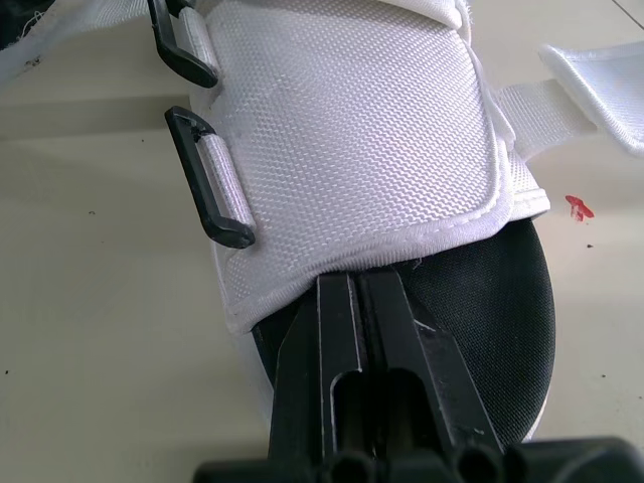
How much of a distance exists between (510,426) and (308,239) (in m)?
0.064

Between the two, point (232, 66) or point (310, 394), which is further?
point (232, 66)

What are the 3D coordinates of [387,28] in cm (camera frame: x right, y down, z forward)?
(1.9, -6.4, 11.6)

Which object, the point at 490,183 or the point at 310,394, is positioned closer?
the point at 310,394

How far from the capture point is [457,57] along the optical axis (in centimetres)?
12.2

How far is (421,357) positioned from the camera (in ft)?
0.202

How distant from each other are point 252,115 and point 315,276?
49 mm

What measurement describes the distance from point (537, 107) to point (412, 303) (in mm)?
102

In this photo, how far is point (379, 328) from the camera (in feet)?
0.218

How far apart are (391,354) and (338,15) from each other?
10.0 centimetres

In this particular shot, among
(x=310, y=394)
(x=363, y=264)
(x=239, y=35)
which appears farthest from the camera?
(x=239, y=35)

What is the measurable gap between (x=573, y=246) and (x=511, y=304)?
8.6 centimetres

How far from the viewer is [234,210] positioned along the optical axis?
9.2cm

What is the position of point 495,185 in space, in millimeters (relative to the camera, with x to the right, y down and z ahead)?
(44, -14, 100)

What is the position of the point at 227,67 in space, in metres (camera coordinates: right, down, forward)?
(-0.028, -0.051, 0.114)

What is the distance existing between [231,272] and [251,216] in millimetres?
15

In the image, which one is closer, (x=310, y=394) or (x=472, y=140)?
(x=310, y=394)

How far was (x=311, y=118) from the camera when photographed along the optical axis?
100mm

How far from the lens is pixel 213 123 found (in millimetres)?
111

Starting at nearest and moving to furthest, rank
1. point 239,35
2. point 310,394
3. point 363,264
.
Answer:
point 310,394 < point 363,264 < point 239,35

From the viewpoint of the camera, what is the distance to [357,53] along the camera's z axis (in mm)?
111

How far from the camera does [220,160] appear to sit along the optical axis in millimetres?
97

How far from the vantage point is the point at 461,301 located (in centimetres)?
10.2
